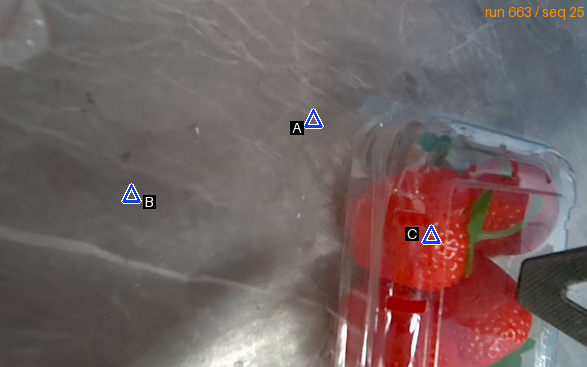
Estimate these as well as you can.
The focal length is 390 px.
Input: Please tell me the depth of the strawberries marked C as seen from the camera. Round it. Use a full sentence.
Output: The camera is separated from the strawberries marked C by 12 centimeters.
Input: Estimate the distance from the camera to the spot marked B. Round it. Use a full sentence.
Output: The distance between the lens and the spot marked B is 11 centimeters.
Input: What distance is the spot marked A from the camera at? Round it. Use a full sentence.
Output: The z-distance from the camera to the spot marked A is 13 centimeters.
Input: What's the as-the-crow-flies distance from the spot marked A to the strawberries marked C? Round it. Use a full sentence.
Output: In the real scene, the spot marked A and the strawberries marked C are separated by 5 centimeters, point to point.
